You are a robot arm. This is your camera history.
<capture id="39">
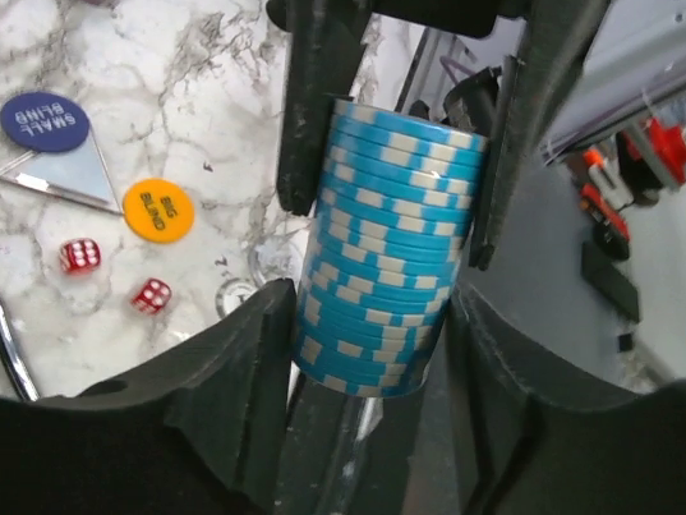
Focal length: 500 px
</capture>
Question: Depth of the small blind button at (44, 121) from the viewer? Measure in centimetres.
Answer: 31.7 centimetres

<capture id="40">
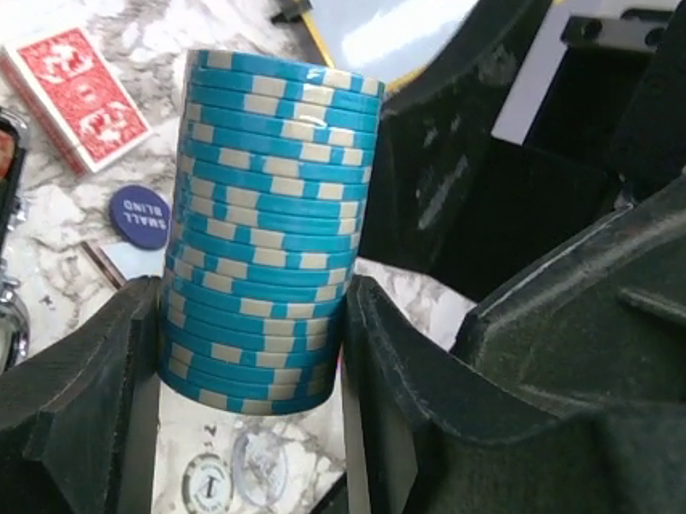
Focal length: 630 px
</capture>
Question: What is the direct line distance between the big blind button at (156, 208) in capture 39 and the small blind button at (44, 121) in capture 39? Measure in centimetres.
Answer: 8.6 centimetres

